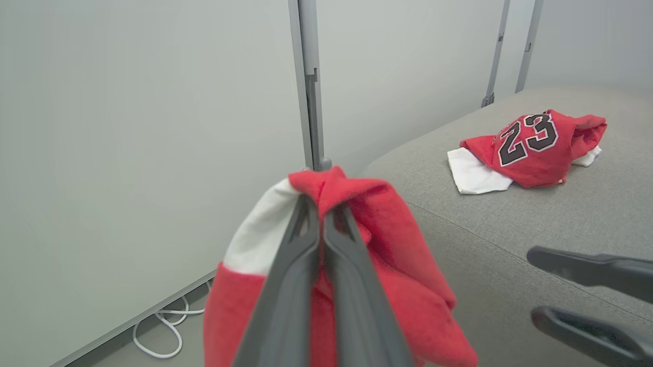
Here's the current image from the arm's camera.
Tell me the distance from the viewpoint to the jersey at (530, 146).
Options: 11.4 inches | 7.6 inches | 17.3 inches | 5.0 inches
17.3 inches
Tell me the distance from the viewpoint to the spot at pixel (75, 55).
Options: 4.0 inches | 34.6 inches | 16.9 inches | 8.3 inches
16.9 inches
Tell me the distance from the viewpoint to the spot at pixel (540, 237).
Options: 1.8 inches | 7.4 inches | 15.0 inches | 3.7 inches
15.0 inches
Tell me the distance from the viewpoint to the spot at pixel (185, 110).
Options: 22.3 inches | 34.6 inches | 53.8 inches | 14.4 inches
22.3 inches
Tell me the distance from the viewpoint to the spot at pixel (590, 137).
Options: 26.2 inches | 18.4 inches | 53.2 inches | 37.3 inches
18.4 inches
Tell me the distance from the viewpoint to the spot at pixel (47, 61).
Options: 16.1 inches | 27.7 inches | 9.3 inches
16.1 inches
